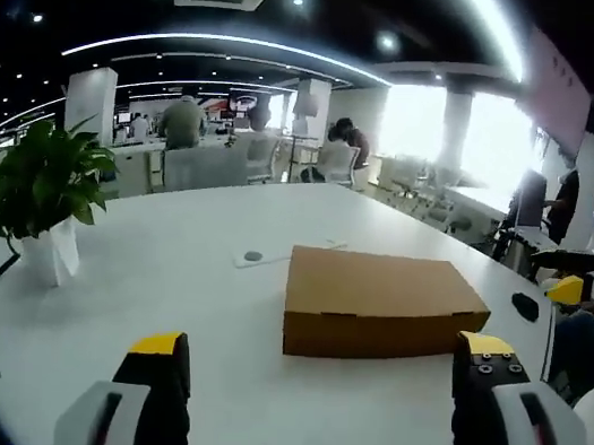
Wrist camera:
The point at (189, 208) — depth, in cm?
75.2 centimeters
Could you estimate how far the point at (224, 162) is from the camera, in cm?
119.3 centimeters
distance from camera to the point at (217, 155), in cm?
116.9 centimeters
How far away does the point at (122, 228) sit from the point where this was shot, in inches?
22.2 inches
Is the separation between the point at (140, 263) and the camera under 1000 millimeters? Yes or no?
yes
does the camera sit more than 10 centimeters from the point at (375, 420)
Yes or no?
yes
